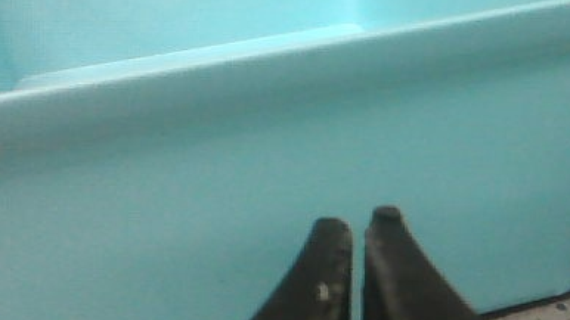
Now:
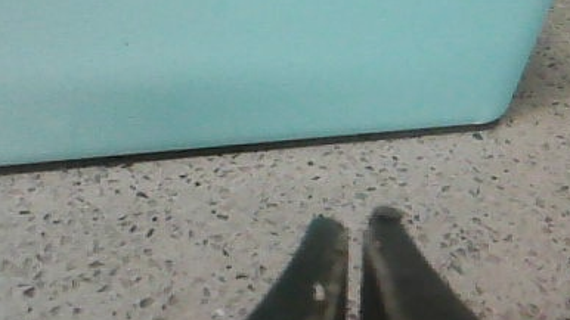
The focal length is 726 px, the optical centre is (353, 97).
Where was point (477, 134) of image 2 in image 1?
[560, 305]
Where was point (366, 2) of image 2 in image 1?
[426, 207]
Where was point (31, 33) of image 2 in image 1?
[146, 288]
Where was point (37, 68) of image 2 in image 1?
[153, 316]
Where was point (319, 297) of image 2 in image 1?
on the gripper
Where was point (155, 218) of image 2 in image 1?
out of view
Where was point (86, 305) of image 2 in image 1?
out of view
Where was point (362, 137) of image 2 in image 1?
out of view
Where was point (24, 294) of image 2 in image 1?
out of view
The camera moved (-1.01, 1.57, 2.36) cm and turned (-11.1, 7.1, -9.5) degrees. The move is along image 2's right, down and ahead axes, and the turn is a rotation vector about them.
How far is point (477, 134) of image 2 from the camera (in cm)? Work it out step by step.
In image 1: (560, 305)
Lens distortion: small
Without the rotation = (560, 305) rotated by (11.1, -7.1, 9.5) degrees = (436, 178)
Disparity in y = 178 - 134 = 44 px
Pixels from centre = 178 - 97 = 81 px
Depth = (focal length · move down - pixels from centre · move ahead) / disparity = (726 · 1.57 - 81 · 2.36) / 44 = (1139.82 - 191.16) / 44 = 948.66 / 44 = 21.6 cm
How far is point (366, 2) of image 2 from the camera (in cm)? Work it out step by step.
In image 1: (426, 207)
Lens distortion: small
Without the rotation = (426, 207) rotated by (11.1, -7.1, 9.5) degrees = (328, 69)
Disparity in y = 69 - 2 = 67 px
Pixels from centre = 69 - 97 = -28 px
Depth = (focal length · move down - pixels from centre · move ahead) / disparity = (726 · 1.57 - (-28) · 2.36) / 67 = (1139.82 - (-66.08)) / 67 = 1205.9 / 67 = 18.0 cm
